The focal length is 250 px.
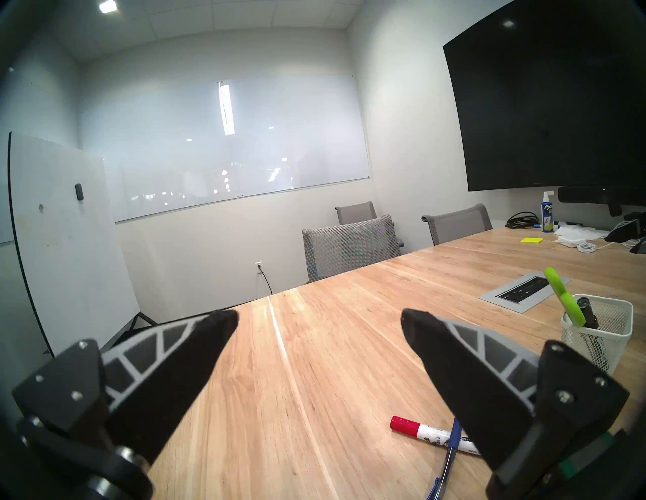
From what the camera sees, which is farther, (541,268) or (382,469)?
(541,268)

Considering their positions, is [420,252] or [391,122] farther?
[391,122]

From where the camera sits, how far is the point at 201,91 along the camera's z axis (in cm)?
220.8

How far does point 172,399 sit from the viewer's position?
66 mm

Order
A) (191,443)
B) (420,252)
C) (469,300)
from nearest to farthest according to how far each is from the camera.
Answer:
(191,443)
(469,300)
(420,252)

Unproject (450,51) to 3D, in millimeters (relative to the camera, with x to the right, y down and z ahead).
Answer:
(790, -1213, 1280)

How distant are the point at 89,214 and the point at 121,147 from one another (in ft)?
2.809

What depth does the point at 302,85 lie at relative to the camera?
248.4cm

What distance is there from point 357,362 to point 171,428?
1.336ft

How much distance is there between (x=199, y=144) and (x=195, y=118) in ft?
0.864

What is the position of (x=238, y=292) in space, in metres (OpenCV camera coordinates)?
(-0.876, 0.466, 2.535)

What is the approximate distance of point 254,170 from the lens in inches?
96.33

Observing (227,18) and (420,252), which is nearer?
(420,252)

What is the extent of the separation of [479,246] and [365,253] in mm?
494

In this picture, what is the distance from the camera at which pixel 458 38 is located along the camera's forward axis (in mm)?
1188

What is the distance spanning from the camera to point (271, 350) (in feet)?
1.675

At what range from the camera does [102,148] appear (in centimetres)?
199.0

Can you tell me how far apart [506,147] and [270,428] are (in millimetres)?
1564

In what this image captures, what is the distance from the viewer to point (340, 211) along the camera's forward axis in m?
2.651

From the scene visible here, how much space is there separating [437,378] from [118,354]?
10.3cm

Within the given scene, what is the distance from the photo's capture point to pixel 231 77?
2271mm

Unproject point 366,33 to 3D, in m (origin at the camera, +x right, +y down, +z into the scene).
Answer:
(0.451, -2.179, 2.185)

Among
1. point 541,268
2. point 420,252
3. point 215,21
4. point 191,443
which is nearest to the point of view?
point 191,443
